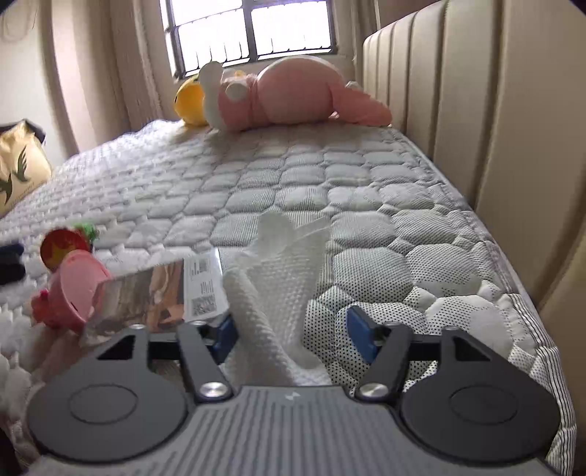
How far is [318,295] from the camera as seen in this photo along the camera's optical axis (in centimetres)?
22.2

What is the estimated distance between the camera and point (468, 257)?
228 millimetres

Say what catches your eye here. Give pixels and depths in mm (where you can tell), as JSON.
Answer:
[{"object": "container", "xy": [79, 287], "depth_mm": 189}, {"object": "white paper towel", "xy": [271, 278]}, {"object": "quilted mattress", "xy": [293, 176], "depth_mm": 412}]

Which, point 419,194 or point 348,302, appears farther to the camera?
point 419,194

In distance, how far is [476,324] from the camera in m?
0.167

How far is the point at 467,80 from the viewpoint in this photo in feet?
0.914

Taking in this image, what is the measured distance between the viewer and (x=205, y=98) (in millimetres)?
660

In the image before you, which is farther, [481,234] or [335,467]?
[481,234]

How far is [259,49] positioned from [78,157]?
151.9cm

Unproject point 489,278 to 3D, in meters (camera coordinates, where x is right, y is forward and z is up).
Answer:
(0.182, 0.205, -0.030)

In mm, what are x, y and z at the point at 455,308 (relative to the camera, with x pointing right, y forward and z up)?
(128, 184, -50)

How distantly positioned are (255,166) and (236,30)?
1.957 meters

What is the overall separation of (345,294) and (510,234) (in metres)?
0.209

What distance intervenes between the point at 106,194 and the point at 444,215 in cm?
65.9

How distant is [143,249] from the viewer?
310mm

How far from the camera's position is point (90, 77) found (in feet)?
4.530

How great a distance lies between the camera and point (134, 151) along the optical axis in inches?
32.67

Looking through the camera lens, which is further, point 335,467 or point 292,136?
point 292,136
